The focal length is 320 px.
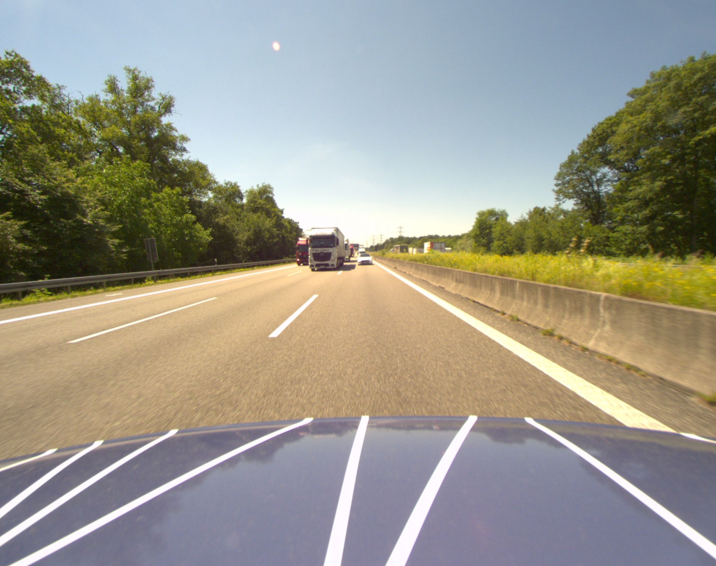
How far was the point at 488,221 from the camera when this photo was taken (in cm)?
7318

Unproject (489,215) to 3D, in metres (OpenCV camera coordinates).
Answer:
(32.01, -16.44, 75.67)

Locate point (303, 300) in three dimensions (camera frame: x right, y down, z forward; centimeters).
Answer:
(-191, 60, 1137)

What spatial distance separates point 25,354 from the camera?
238 inches

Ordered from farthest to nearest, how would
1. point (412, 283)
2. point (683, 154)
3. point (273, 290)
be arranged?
point (683, 154) > point (412, 283) > point (273, 290)

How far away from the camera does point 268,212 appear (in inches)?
2668

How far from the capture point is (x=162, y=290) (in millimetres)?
16723

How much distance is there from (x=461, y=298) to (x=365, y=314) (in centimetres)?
340

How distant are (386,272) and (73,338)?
1939 centimetres

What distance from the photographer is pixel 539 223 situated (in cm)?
4929

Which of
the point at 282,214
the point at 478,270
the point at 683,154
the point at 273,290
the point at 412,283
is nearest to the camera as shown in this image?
the point at 478,270

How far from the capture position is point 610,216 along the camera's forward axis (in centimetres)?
7574

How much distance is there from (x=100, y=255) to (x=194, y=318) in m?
18.2

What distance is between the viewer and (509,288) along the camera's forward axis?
23.5ft

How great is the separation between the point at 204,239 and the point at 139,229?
7.37 m

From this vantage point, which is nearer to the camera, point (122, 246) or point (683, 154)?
point (122, 246)

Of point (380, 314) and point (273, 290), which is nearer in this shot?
point (380, 314)

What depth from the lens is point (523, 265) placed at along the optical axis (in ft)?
34.8

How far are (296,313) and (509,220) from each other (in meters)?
62.7

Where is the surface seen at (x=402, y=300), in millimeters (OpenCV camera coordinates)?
(1512, 556, 10638)

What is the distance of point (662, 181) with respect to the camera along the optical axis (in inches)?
1371

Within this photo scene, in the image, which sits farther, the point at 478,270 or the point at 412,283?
the point at 412,283

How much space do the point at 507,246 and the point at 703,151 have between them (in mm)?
28380
